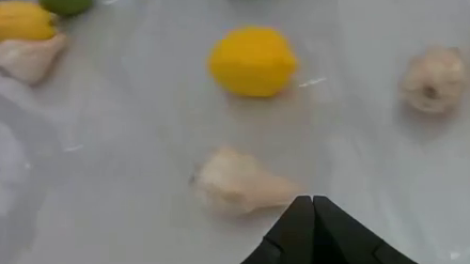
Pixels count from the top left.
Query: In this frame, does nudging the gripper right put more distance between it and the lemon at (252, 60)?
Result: yes
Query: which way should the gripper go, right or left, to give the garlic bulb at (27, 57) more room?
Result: right
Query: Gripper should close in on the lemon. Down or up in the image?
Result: up
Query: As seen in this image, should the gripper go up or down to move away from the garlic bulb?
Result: down
